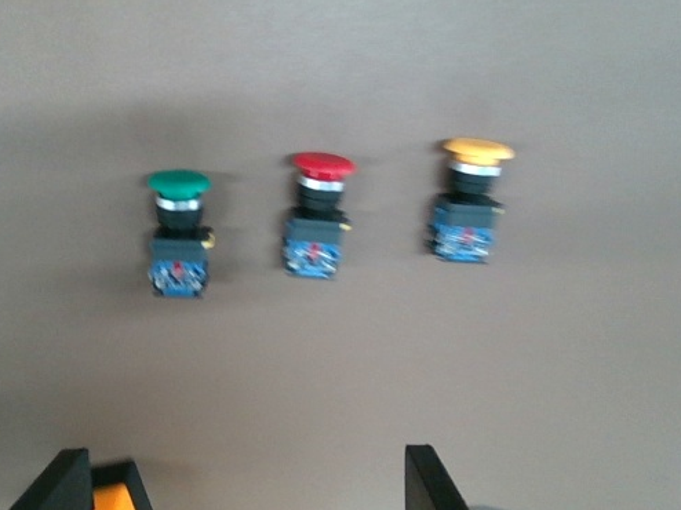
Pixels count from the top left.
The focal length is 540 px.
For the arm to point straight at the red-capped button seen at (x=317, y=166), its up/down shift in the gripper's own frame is 98 millimeters up.
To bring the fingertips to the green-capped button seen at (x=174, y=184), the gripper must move 54 millimeters to the left, 87 millimeters up and 173 millimeters forward.
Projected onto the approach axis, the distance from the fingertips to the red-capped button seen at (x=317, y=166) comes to 172 millimeters.
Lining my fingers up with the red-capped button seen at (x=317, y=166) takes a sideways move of 34 millimeters to the right.
